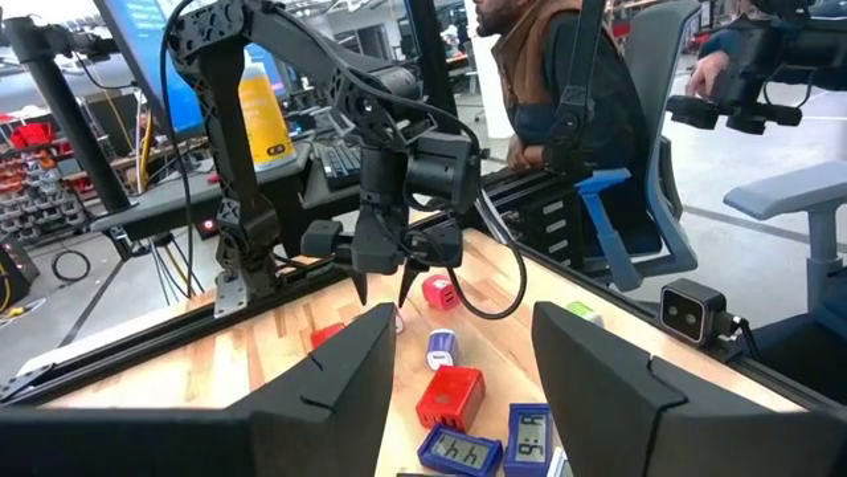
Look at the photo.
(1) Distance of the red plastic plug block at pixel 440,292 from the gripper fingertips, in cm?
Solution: 44.4 centimetres.
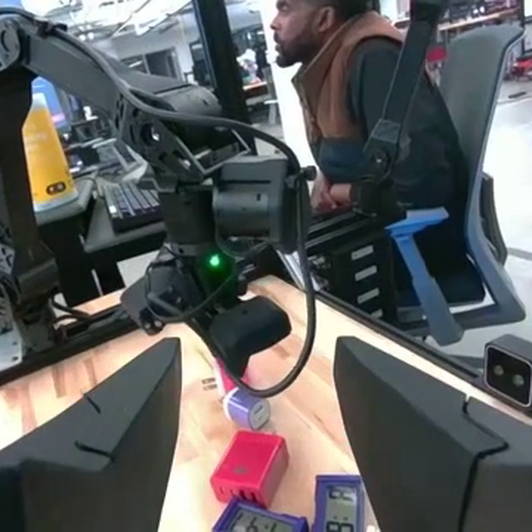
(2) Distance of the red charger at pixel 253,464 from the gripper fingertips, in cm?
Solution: 30.3 centimetres.
